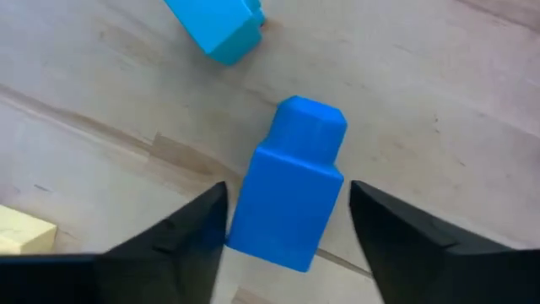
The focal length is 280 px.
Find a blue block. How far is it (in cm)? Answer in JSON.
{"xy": [291, 190], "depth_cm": 8.8}
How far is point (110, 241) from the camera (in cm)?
13.9
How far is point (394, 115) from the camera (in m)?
0.116
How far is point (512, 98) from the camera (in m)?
0.110
